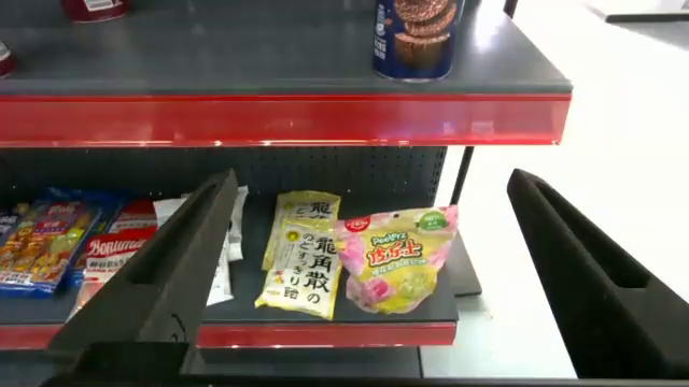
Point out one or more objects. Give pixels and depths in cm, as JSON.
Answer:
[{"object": "navy can", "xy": [418, 39], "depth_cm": 25.5}, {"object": "green-pink bag", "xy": [401, 258], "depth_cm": 53.3}, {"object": "yellow packet", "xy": [301, 253], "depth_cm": 65.4}]

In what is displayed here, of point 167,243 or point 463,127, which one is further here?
point 463,127

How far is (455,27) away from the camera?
0.858 feet

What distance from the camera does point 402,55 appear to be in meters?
0.264

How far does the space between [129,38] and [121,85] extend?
0.389 feet

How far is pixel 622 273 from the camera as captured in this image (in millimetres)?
83

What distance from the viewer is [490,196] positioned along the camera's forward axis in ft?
5.327

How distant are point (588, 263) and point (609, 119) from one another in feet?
8.215

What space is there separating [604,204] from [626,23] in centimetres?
229.4

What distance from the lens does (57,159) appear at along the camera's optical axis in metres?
0.735

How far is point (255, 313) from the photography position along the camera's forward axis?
593 mm

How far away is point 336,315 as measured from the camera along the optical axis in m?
0.595

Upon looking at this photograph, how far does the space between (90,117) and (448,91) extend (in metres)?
0.276

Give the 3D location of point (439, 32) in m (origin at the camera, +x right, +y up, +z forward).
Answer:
(0.069, 0.115, 0.255)

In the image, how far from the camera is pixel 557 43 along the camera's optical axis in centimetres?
264.4

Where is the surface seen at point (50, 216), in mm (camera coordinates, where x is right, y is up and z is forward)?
(-572, -47, 690)

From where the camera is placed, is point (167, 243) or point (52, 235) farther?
point (52, 235)

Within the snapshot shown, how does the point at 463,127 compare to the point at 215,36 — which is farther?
the point at 215,36
